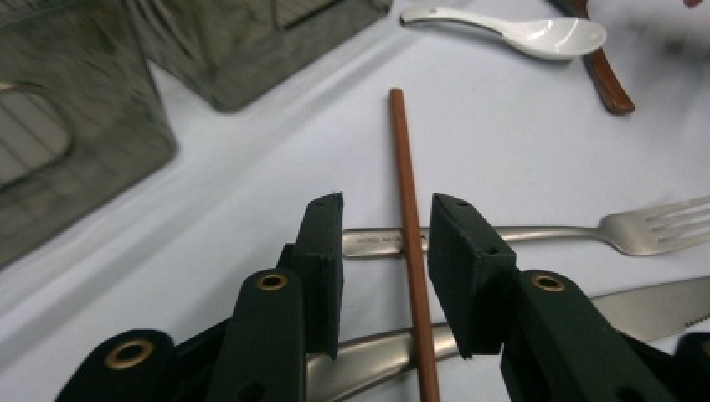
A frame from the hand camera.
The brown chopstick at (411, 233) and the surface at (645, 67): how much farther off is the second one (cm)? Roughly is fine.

11 centimeters

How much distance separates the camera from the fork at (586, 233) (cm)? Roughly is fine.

17 centimeters

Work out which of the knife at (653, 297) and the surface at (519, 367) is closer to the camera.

the surface at (519, 367)

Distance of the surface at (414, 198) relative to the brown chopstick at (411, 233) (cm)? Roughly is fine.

2 centimeters

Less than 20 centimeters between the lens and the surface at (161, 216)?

yep

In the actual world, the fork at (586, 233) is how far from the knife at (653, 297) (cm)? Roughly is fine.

4 centimeters

